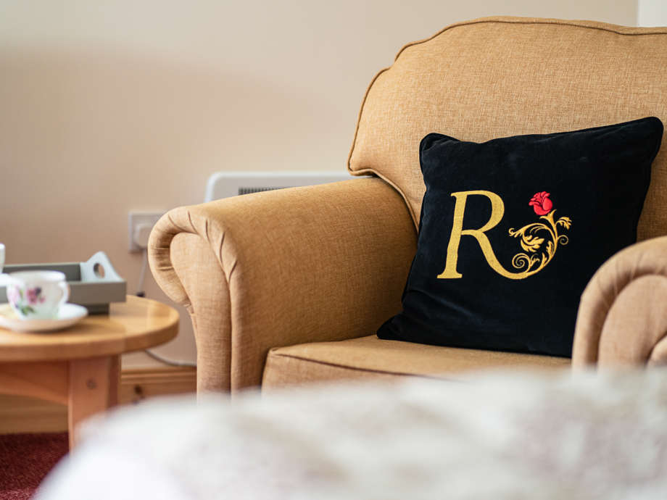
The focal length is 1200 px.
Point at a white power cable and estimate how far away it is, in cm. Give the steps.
Position in the image: (143, 293)
Endpoints: (137, 228), (170, 364)
Size in pixels = sqrt((170 - 137)**2 + (364 - 228)**2) = 140 px
Physical size ~ 35.3 cm
Distance = focal length * physical size / size in pixels = 1200 * 35.3 / 140 = 302.6 cm
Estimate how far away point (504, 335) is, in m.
2.13
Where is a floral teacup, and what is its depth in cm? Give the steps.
Position in the image: (37, 293)
Endpoints: (7, 295), (69, 292)
Size in pixels = sqrt((69 - 7)**2 + (295 - 292)**2) = 62 px
Physical size ~ 9.2 cm
Distance = focal length * physical size / size in pixels = 1200 * 9.2 / 62 = 178.1 cm
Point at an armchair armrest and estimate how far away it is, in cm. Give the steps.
Position in the image: (283, 269)
Endpoints: (175, 300), (414, 232)
Size in pixels = sqrt((414 - 175)**2 + (300 - 232)**2) = 248 px
Physical size ~ 45.5 cm
Distance = focal length * physical size / size in pixels = 1200 * 45.5 / 248 = 220.2 cm
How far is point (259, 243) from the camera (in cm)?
212.6
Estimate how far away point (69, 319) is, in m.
1.78
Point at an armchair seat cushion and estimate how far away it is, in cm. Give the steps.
Position in the image: (386, 361)
Endpoints: (266, 363), (566, 359)
Size in pixels = sqrt((566 - 266)**2 + (363 - 359)**2) = 300 px
Physical size ~ 51.6 cm
Distance = focal length * physical size / size in pixels = 1200 * 51.6 / 300 = 206.4 cm
